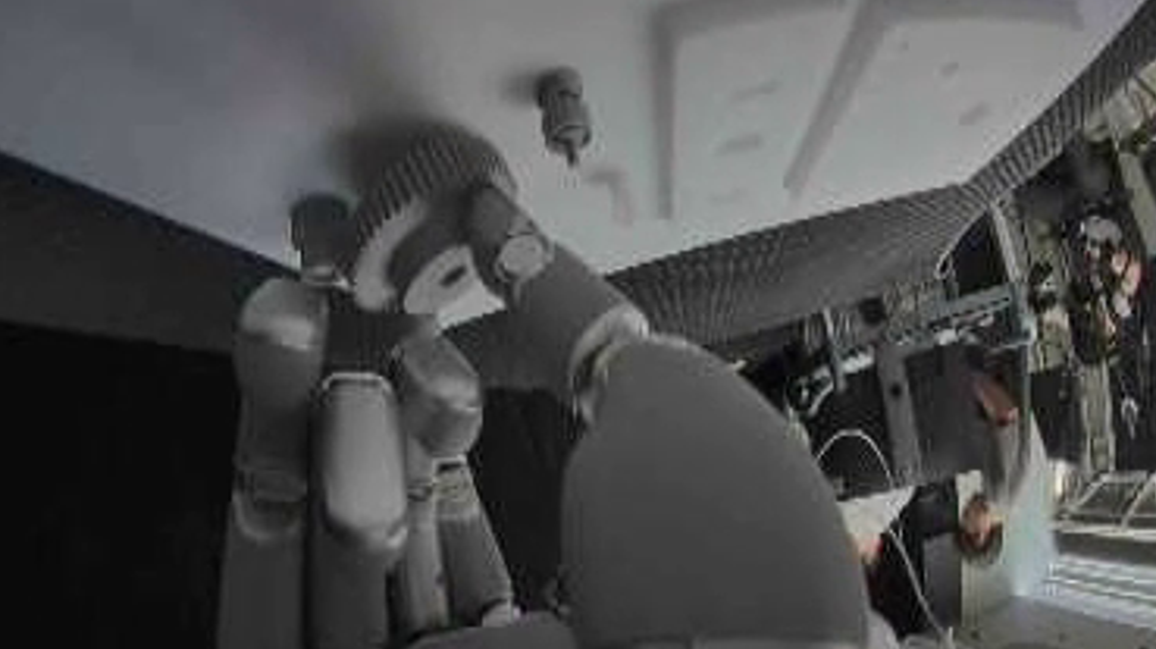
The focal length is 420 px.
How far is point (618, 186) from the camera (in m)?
0.166
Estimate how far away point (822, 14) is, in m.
0.081
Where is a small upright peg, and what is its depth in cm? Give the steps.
Location: (559, 108)
Endpoints: (553, 72), (576, 163)
Span in pixels = sqrt((576 - 553)^2 + (163 - 72)^2) = 94 px
True span: about 2.2 cm
Depth = focal length * true span / span in pixels = 420 * 2.2 / 94 = 9.8 cm
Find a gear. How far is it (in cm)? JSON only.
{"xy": [424, 217], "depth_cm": 12.3}
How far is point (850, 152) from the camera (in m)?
0.148
